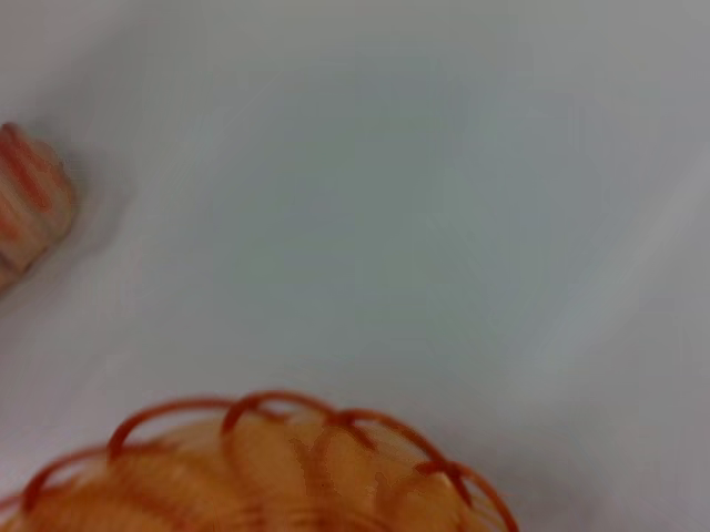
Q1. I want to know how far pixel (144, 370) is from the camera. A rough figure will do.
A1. 0.26 meters

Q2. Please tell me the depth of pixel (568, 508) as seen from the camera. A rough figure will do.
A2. 0.21 meters

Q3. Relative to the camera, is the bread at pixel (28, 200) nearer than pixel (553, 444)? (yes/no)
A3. no

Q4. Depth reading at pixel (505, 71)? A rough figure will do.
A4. 0.29 meters

